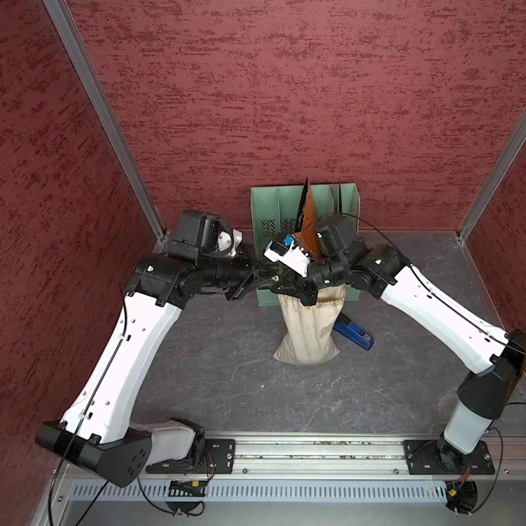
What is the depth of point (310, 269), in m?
0.62
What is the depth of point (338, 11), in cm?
72.3
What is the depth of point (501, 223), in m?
1.06
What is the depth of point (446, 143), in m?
0.98
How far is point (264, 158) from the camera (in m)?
1.02
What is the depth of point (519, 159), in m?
0.97
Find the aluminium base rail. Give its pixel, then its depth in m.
(269, 468), 0.744 m
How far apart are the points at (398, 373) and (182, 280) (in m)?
0.69
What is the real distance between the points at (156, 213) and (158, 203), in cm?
4.0
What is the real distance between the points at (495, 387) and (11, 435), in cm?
87.3
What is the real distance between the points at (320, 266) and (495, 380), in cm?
32.6
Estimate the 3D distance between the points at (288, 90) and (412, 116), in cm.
36.0
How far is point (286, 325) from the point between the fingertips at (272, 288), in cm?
10.8
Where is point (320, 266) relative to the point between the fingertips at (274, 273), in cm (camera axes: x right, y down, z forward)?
9.3, -1.6, -5.5
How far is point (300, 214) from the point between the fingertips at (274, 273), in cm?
24.8
